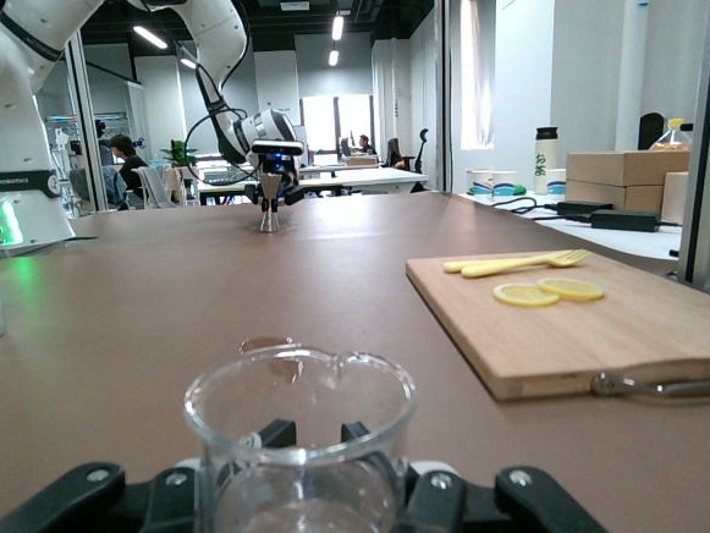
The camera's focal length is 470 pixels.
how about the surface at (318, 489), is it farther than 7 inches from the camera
No.
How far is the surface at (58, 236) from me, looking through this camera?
Approx. 93 centimeters.
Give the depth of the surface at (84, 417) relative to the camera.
Approx. 30 centimeters.
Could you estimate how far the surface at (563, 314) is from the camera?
Approx. 38 centimeters.
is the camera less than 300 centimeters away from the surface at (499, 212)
Yes.
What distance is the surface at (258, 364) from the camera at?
Approx. 15 centimeters.
